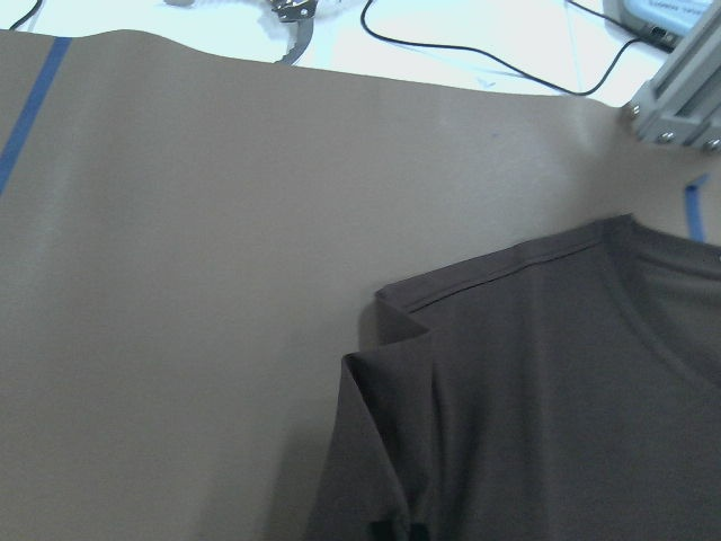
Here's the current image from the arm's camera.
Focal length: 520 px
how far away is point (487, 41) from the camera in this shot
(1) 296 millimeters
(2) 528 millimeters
2

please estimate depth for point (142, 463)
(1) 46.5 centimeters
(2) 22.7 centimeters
2

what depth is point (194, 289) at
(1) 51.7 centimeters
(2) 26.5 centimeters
2

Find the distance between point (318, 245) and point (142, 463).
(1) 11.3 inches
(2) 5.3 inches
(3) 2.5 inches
2

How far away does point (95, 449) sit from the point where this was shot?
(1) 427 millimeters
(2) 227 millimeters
2

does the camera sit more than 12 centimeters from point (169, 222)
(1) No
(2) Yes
2

